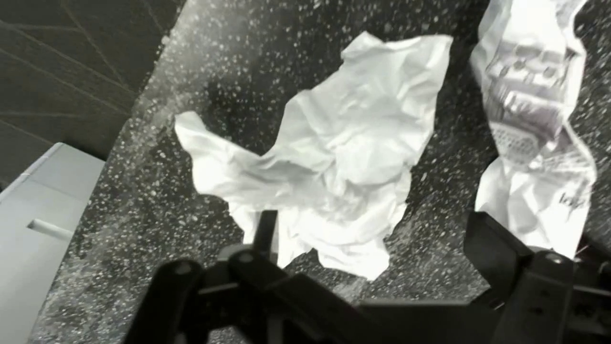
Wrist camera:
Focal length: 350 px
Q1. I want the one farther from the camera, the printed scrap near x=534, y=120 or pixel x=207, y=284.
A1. The printed scrap near x=534, y=120 is further away.

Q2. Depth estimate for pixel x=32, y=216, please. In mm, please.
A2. Pixel x=32, y=216 sits about 828 mm away.

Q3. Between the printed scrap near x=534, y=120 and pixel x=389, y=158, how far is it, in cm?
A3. It's about 7.0 cm.

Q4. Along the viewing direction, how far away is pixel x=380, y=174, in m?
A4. The camera is 0.186 m from pixel x=380, y=174.

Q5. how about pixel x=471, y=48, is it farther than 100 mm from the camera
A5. yes

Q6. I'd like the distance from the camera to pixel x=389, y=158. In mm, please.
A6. Roughly 184 mm.

